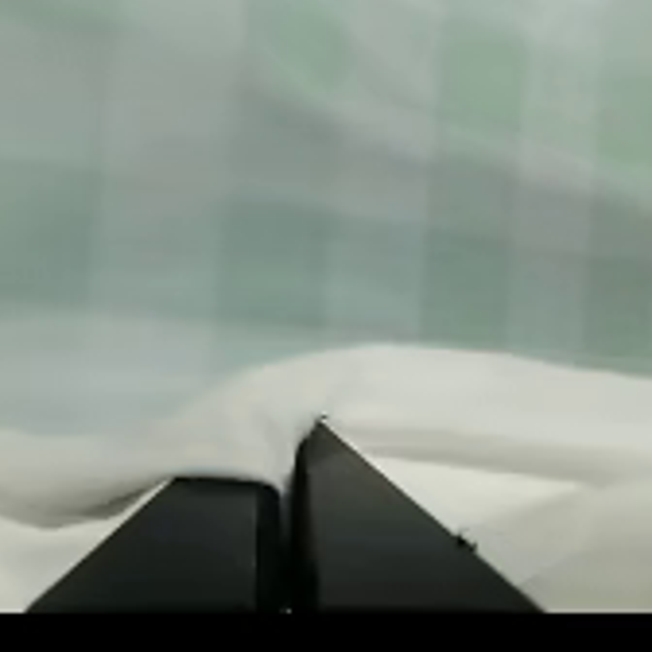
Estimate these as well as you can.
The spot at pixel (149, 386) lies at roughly 280mm from the camera.
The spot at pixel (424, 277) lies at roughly 330mm from the camera.
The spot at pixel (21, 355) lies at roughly 261mm from the camera.
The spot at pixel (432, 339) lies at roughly 332mm from the camera.
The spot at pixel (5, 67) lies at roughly 257mm from the camera.
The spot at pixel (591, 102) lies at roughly 364mm from the camera.
